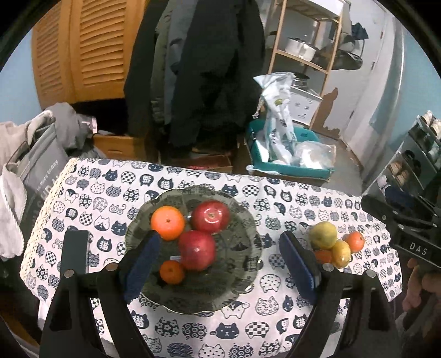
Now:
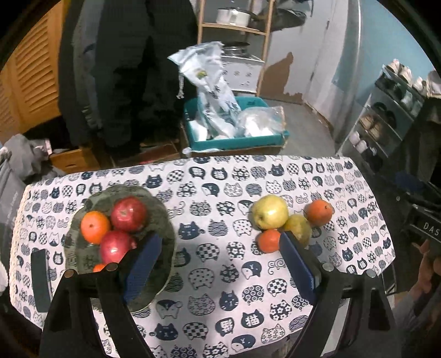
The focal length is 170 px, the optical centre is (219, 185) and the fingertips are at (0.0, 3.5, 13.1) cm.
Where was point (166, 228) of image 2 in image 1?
[243, 236]
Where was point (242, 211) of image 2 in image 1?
[301, 231]
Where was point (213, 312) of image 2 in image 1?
[276, 313]
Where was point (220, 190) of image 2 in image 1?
[286, 210]
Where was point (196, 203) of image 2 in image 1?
[270, 218]
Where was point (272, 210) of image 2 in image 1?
[328, 233]
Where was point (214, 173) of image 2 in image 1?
[282, 194]
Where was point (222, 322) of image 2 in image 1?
[282, 321]
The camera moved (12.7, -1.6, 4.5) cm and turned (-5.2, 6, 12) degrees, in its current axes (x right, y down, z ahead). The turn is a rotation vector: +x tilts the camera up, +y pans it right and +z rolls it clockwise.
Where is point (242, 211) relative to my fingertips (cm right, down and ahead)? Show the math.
Same point in image 1: (301, 231)
Lens distortion: too large to triangulate
Depth by eye ~ 34.6 cm
Right of the camera ~ 4.8 cm
Down from the camera ~ 5.4 cm
From the fingertips = (right, down, depth) - fingertips = (4.8, 5.4, 34.6) - (0.0, 3.5, 13.1) = (4.8, 1.9, 21.5) cm
Between the fingers? no
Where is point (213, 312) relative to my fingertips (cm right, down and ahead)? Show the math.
Same point in image 1: (276, 313)
Lens distortion: too large to triangulate
Depth by eye ~ 20.8 cm
Right of the camera ~ -1.0 cm
Down from the camera ~ 19.6 cm
From the fingertips = (right, down, depth) - fingertips = (-1.0, 19.6, 20.8) - (0.0, 3.5, 13.1) = (-1.0, 16.1, 7.7) cm
Between the fingers? no
